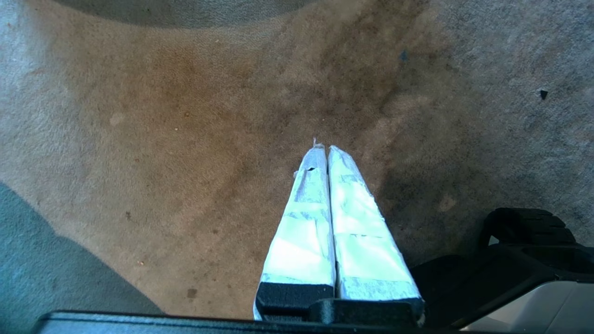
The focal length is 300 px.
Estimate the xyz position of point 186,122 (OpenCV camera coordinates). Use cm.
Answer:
(-18.2, -8.3, 49.4)

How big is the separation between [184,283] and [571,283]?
0.550 metres

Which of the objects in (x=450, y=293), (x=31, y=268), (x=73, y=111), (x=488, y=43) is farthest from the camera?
(x=31, y=268)

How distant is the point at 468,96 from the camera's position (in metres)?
0.472

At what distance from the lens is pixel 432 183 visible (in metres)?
0.503

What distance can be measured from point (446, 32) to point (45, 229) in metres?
0.761

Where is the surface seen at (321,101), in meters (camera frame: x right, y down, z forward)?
(0.039, -0.113, 0.481)

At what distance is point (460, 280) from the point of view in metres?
0.339

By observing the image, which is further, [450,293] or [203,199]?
[203,199]

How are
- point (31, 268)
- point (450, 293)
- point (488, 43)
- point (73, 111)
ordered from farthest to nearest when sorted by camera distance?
1. point (31, 268)
2. point (73, 111)
3. point (488, 43)
4. point (450, 293)

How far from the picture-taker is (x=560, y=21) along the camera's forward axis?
17.55 inches

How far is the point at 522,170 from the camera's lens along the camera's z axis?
49.4cm

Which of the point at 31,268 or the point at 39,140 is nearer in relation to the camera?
the point at 39,140

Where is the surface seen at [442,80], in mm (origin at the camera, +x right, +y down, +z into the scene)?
(227, -145, 468)

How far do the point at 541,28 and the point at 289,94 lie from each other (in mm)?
393

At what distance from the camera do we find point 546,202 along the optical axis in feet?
1.652

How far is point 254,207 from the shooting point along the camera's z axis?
1.709 ft

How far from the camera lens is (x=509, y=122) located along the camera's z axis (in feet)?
1.570

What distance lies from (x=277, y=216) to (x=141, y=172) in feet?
0.803

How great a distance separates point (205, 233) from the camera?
0.533 meters

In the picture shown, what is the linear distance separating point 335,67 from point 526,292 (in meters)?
0.370

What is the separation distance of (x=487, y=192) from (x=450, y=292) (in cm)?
24.6

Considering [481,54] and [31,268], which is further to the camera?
[31,268]
